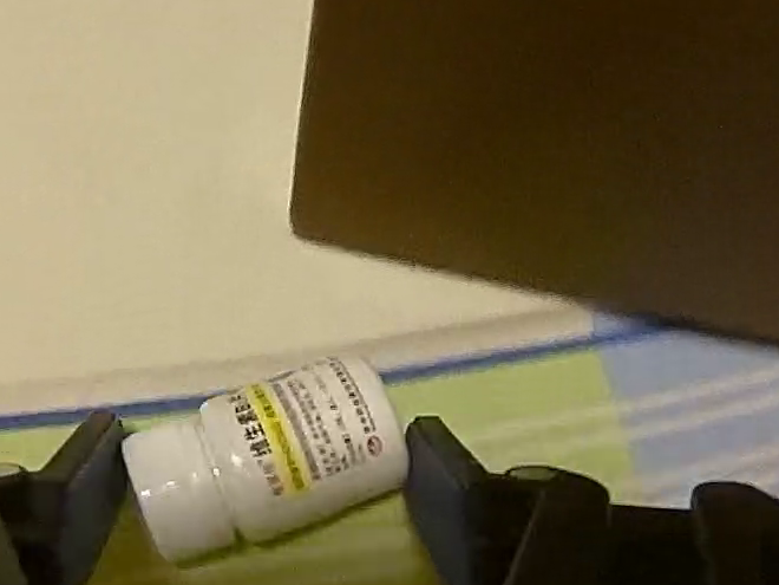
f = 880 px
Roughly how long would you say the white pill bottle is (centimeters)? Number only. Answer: 4.3
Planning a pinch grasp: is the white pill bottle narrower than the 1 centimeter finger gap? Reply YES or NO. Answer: NO.
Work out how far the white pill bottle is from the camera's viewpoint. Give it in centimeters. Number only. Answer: 13.5
